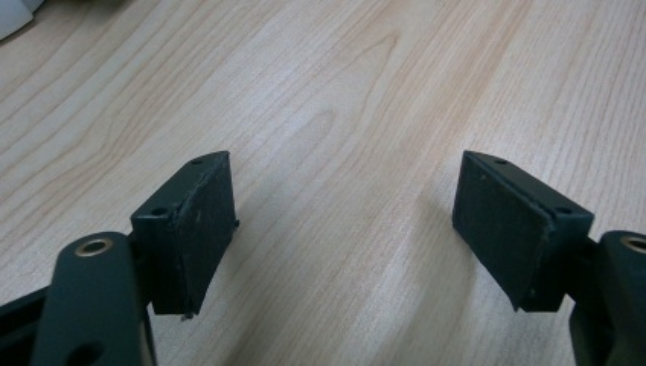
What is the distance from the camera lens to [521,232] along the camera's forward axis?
0.214 ft

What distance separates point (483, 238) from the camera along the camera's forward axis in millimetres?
78

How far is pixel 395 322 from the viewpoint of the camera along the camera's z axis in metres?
0.092

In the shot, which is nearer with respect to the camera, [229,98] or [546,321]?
[546,321]

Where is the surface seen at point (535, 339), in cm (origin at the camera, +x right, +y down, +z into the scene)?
(5.8, 4.3, 9.0)

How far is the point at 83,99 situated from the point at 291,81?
0.259 feet

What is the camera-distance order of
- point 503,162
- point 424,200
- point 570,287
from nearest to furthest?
1. point 570,287
2. point 503,162
3. point 424,200

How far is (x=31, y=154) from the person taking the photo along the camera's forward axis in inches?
4.46

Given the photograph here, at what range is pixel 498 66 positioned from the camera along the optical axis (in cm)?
13.2

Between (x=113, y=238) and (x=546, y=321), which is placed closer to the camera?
(x=113, y=238)

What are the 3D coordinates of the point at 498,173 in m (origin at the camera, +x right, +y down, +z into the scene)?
(0.040, -0.002, 0.075)

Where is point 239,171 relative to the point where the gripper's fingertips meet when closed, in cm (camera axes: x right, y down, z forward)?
(-3.8, -0.6, 0.0)

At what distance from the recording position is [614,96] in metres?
0.126

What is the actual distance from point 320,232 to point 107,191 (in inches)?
2.81

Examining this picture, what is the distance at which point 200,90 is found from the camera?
126mm

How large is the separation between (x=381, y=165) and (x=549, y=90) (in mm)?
75

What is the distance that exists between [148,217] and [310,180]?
0.057 m

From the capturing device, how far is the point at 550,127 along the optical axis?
12.0 centimetres

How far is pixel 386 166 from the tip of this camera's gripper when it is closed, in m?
0.014

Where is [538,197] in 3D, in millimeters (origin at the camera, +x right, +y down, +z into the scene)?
(42, 3, 64)

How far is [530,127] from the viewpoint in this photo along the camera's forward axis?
4.72 inches

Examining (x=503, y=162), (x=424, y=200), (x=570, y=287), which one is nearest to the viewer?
(x=570, y=287)

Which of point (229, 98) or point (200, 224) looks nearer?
point (200, 224)

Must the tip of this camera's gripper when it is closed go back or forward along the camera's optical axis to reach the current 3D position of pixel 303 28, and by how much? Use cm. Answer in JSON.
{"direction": "forward", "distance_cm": 2.9}

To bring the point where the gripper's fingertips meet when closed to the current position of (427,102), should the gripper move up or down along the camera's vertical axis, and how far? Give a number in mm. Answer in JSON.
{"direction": "up", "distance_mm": 32}

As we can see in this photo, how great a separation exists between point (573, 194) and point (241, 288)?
0.363 feet
